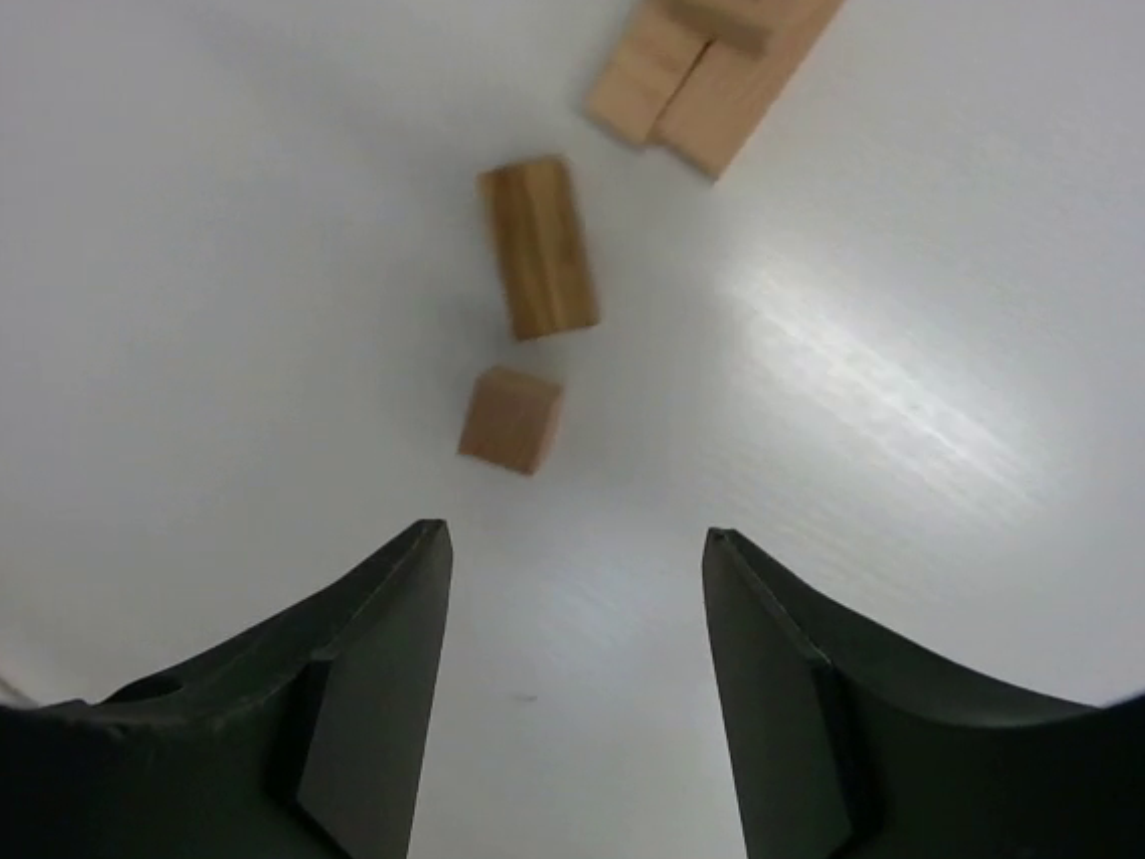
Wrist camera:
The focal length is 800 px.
**If the tower seen at 727,51 were nudged slightly to the left from the camera's view, would the tower seen at 727,51 and the loose cube seen at 512,421 end up further apart or closer together?**
Closer together

**Sweeping the loose cube seen at 512,421 away from the tower seen at 727,51 means moving it which way in the image, right or left?**
Left

**With y measured upward from the image's bottom edge, which of the tower seen at 727,51 or the loose oblong block seen at 538,246 comes first when sorting by y ascending?**
The loose oblong block

**If the image is read out row by row starting from the top, is the loose cube seen at 512,421 reached after the tower seen at 727,51?**
Yes

